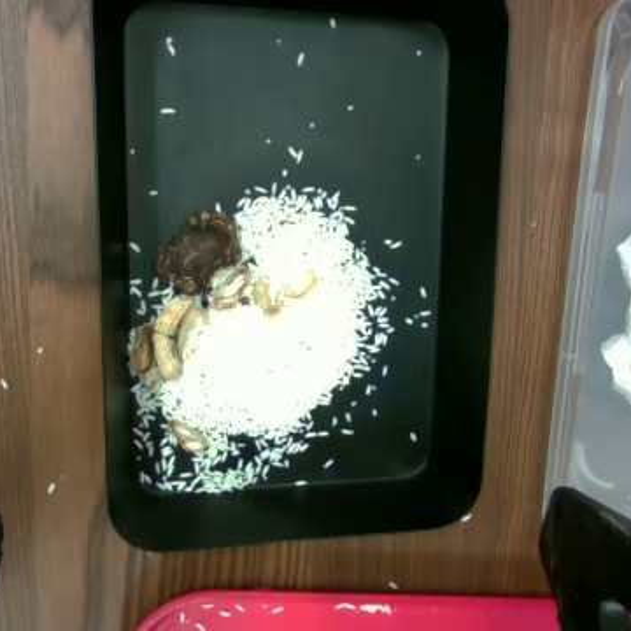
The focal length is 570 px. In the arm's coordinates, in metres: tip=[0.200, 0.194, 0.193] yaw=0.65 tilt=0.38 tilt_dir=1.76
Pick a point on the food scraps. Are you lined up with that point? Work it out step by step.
Food scraps: pixel (200, 255)
Going straight down, the gripper lands at: (202, 335)
Gap right in the picture ~ -0.001 m
Gap up in the picture ~ 0.042 m
Picture right, in the arm's axes = (cos(yaw), sin(yaw)) = (cos(0.65), sin(0.65)) = (0.796, 0.605)
Picture up, in the arm's axes = (-sin(yaw), cos(yaw)) = (-0.605, 0.796)
Move = gap right * picture right + gap up * picture up = -0.001 * (0.796, 0.605) + 0.042 * (-0.605, 0.796) = (-0.026, 0.033) m
Goal = tip + move = (0.200, 0.194) + (-0.026, 0.033) = (0.174, 0.227) m
Length of the move = sqrt((-0.026)**2 + 0.033**2) = 0.042 m
Lined up (within 0.02 m)? 0.042 >= 0.02, so no
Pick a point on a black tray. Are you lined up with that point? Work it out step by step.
Black tray: pixel (288, 70)
Going straight down, the gripper lands at: (202, 335)
Gap right in the picture ~ 0.044 m
Gap up in the picture ~ 0.135 m
Picture right, in the arm's axes = (cos(yaw), sin(yaw)) = (cos(0.65), sin(0.65)) = (0.796, 0.605)
Picture up, in the arm's axes = (-sin(yaw), cos(yaw)) = (-0.605, 0.796)
Move = gap right * picture right + gap up * picture up = 0.044 * (0.796, 0.605) + 0.135 * (-0.605, 0.796) = (-0.047, 0.134) m
Goal = tip + move = (0.200, 0.194) + (-0.047, 0.134) = (0.153, 0.328) m
Length of the move = sqrt((-0.047)**2 + 0.134**2) = 0.142 m
Lined up (within 0.02 m)? 0.142 >= 0.02, so no
